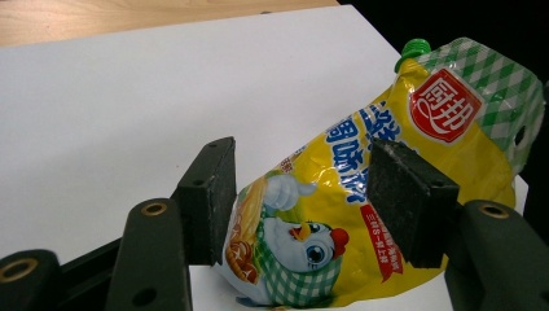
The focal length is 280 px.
Query: From the camera's point of view, which is nearer: the surface at (302, 276) or the surface at (131, 82)?
A. the surface at (302, 276)
B. the surface at (131, 82)
Result: A
Query: Which of the surface at (34, 90) or the green cap seen at (416, 48) is the shorter distance from the camera?
A. the green cap seen at (416, 48)
B. the surface at (34, 90)
Result: A
Query: Give the depth of the surface at (181, 49) relative to the camera.
A. 31.6 cm
B. 49.1 cm
Result: A
